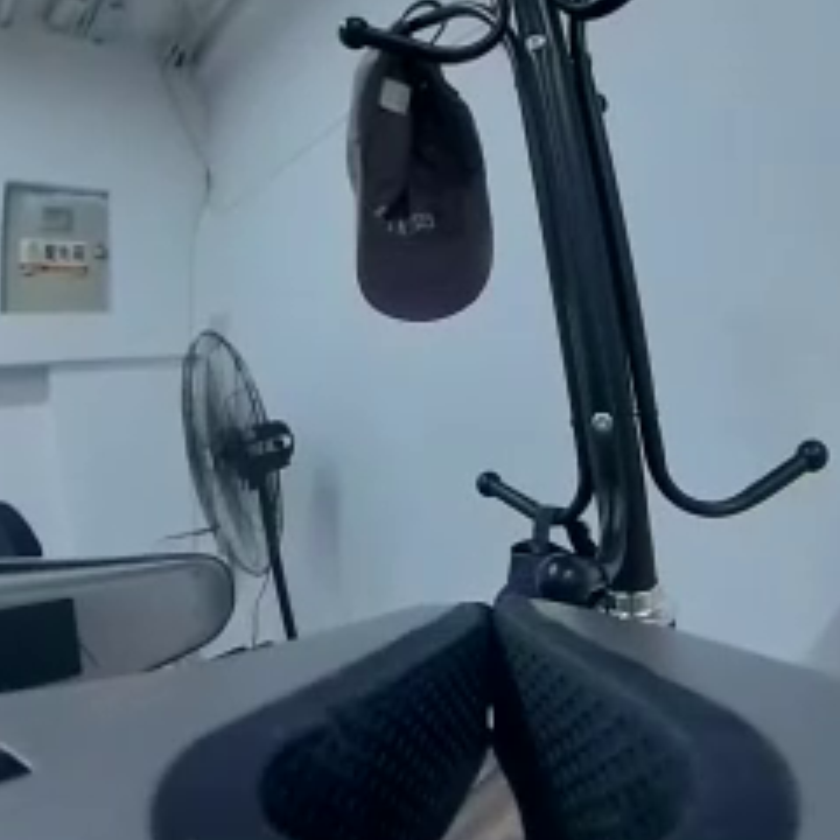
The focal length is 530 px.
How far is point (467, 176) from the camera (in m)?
0.53
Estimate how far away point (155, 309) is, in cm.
226.9
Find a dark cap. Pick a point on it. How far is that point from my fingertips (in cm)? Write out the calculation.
Where the fingertips would meet: pixel (461, 597), depth ≈ 10.7 cm
Dark cap: pixel (414, 141), depth ≈ 52.2 cm
Forward = object depth - fingertip depth = 52.2 - 10.7 = 41.5 cm
Right of the fingertips ≈ -7.5 cm
Down from the fingertips ≈ -26.6 cm
Distance = √(forward² + right² + down²) = √(41.5² + (-7.5)² + (-26.6)²) = 49.9 cm
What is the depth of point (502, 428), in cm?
144.9
